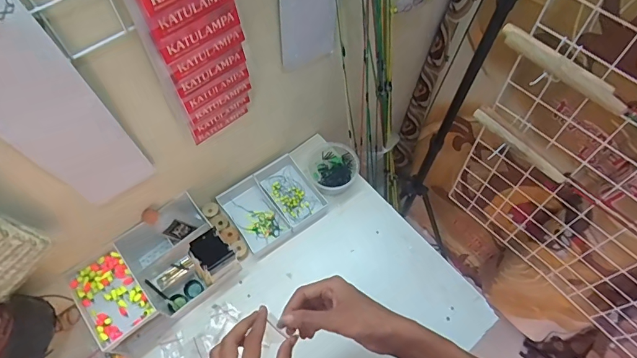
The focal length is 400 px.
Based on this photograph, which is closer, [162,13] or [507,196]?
[162,13]

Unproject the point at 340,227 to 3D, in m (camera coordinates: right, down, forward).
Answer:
(0.042, 0.093, 0.767)

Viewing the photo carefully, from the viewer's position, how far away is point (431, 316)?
0.700 m

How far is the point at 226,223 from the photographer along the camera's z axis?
2.460 ft

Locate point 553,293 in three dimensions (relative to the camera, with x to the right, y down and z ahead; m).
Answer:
(0.604, 0.294, 1.033)

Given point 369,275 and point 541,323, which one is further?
point 541,323

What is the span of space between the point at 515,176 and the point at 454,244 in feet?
2.027

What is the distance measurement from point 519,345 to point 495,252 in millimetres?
323

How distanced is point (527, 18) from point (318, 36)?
32.0 cm

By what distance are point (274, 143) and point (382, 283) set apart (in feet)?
1.120

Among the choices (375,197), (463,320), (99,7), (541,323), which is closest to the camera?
(99,7)

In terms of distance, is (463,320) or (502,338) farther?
(502,338)

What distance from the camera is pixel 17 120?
1.265 feet

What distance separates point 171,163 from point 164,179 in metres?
0.034

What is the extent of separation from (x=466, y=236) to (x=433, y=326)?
697 millimetres

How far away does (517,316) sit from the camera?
1.288m

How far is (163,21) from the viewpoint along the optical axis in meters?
0.401

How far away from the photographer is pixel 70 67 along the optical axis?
0.380 metres

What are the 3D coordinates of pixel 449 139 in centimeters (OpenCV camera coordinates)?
(35.6, -10.7, 109.3)

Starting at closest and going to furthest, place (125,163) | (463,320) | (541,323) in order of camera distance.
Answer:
1. (125,163)
2. (463,320)
3. (541,323)

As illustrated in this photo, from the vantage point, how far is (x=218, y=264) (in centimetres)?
64.4

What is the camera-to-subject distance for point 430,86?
1.020 m

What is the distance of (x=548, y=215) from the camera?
2.714ft
